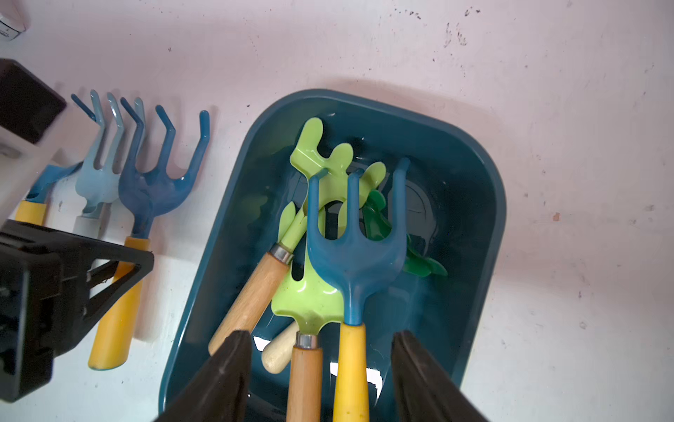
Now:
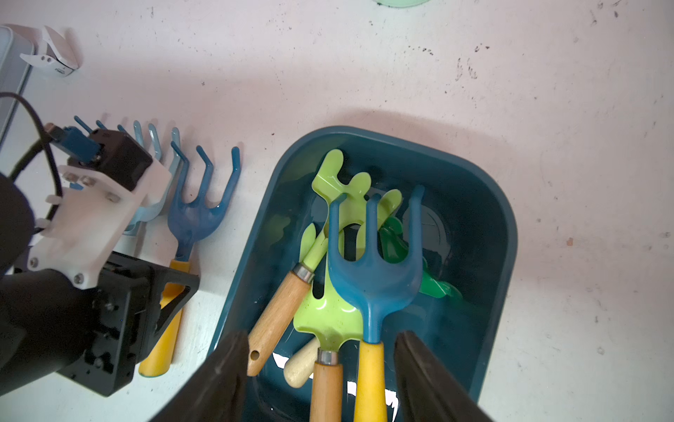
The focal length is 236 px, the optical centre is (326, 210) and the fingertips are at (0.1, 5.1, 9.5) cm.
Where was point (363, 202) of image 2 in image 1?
[345, 177]
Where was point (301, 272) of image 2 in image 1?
[278, 252]
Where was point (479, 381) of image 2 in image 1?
[463, 361]
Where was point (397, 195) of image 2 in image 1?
[381, 168]
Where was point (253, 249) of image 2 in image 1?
[222, 228]
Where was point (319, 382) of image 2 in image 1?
[298, 367]
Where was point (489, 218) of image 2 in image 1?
[478, 192]
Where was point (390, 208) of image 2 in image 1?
[374, 183]
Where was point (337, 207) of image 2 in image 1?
[317, 183]
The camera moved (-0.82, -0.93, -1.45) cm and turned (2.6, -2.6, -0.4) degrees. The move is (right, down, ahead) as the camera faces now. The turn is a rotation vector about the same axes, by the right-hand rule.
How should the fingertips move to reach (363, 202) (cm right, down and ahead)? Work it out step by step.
Same point in image 1: (345, 177)
Lens distortion: small, but non-square pixels can throw off triangulation
Depth ≈ 20.5 cm
Right of the camera = (x - centre x) · depth / focal length = (363 - 326) · 20.5 / 236 = 3.2 cm
Down from the camera = (y - centre y) · depth / focal length = (202 - 210) · 20.5 / 236 = -0.7 cm
From the fingertips = (right, down, depth) - fingertips = (3.2, -0.7, 20.5) - (0.1, 5.1, 9.5) = (3.1, -5.8, 11.0) cm
Between the fingers? no
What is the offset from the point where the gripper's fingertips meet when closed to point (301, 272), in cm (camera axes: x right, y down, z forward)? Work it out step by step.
Same point in image 1: (278, 252)
Lens distortion: small
With the camera's turn undone = (278, 252) rotated by (-2.6, 2.6, 0.4) degrees = (288, 262)
Disparity in x = 288 - 301 = -13 px
Pixels from centre = 288 - 326 = -38 px
Depth = (focal length · move right - pixels from centre · move ahead) / disparity = (236 · (-0.82) - (-38) · (-1.45)) / (-13) = (-193.52 - 55.1) / (-13) = -248.62 / (-13) = 19.1 cm
Right of the camera ≈ -2.0 cm
Down from the camera ≈ 4.6 cm
From the fingertips = (right, down, depth) - fingertips = (-2.0, 4.6, 19.1) - (0.1, 5.1, 9.5) = (-2.1, -0.5, 9.6) cm
Between the fingers? no
